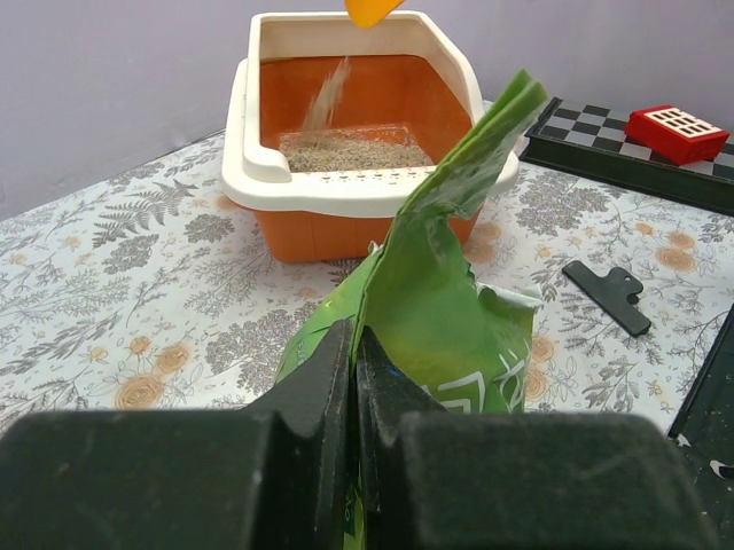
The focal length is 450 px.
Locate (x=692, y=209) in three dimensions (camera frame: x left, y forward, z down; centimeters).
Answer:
(-42.2, 56.1, -8.9)

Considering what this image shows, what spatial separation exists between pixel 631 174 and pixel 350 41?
1.396ft

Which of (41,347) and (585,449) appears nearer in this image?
(585,449)

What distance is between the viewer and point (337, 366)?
4.06 inches

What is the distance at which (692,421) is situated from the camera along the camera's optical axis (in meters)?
0.36

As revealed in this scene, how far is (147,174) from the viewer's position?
64.0cm

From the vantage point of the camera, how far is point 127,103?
0.64 m

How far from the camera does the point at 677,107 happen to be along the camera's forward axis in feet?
2.15

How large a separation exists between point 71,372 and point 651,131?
72.7 cm

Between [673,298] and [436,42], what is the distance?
39.0 cm

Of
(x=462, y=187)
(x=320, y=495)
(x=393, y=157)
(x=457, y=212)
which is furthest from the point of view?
(x=393, y=157)

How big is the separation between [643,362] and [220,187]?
529 mm

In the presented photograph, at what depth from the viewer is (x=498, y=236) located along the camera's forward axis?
526 millimetres

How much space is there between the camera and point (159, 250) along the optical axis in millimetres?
517

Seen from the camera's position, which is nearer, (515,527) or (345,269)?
(515,527)

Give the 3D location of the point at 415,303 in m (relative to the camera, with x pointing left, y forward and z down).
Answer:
(-0.021, 0.167, 0.009)

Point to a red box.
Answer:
(679, 132)

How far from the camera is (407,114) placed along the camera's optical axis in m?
0.69
